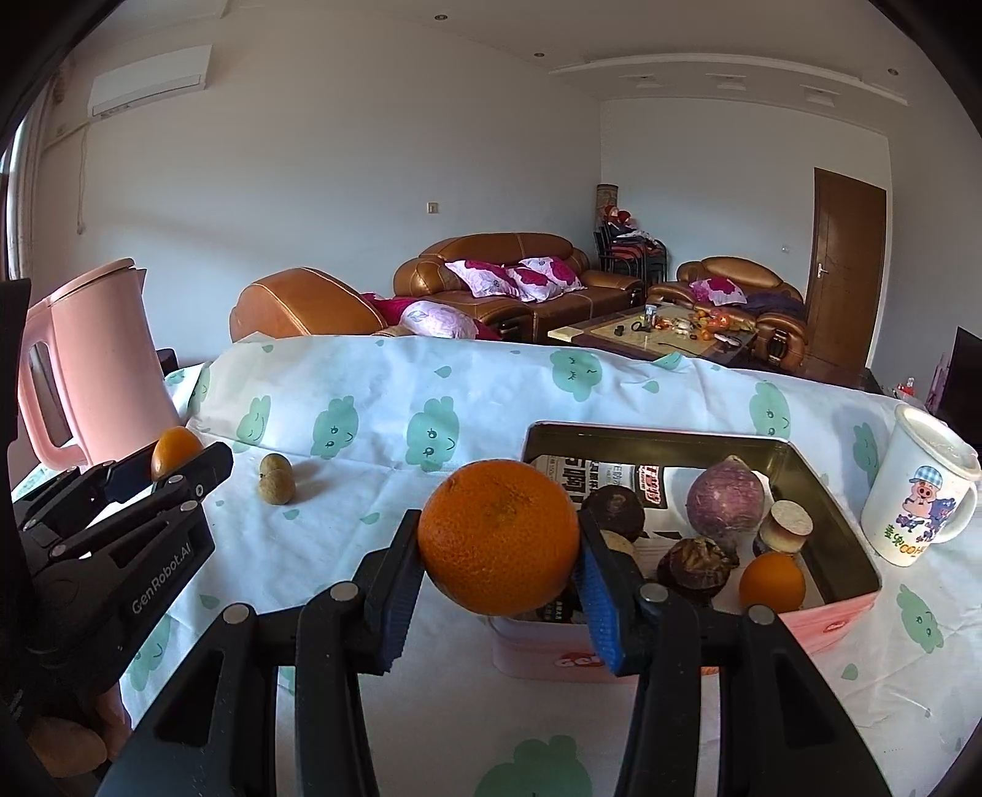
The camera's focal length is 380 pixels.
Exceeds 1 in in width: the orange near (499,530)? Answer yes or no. Yes
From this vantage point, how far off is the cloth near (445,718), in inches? Approximately 5 in
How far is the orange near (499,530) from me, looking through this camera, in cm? Approximately 9 cm
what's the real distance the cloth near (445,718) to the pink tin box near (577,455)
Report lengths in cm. Approximately 19 cm
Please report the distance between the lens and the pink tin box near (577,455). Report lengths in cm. Approximately 26 cm
